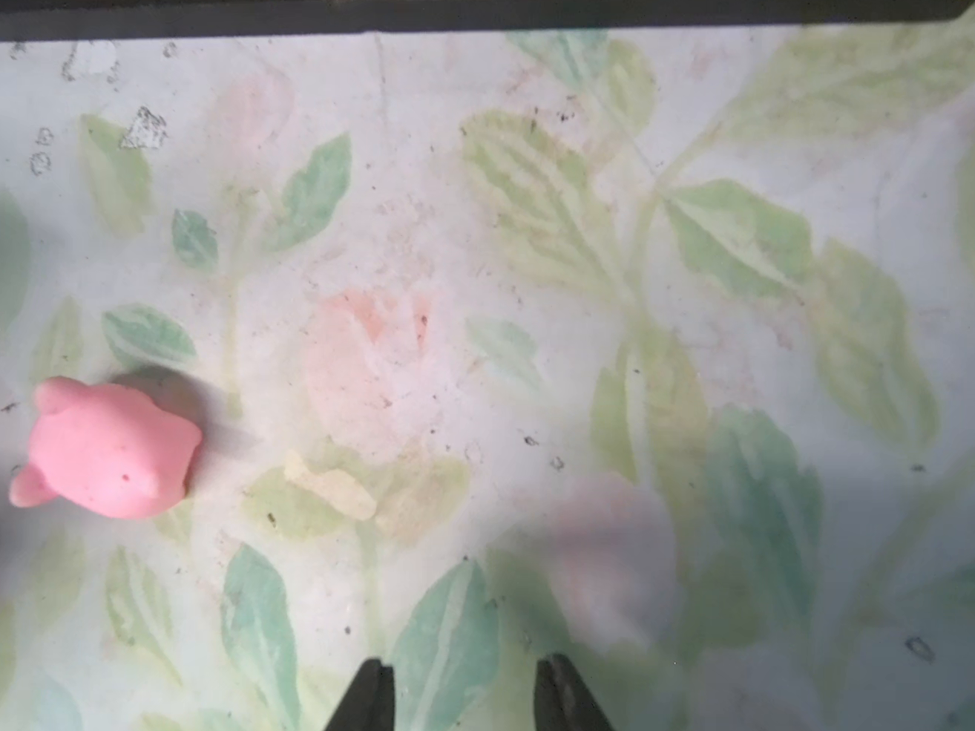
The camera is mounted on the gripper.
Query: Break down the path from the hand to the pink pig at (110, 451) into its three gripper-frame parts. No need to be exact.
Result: The move is 9 centimeters left, 2 centimeters up and 4 centimeters forward.
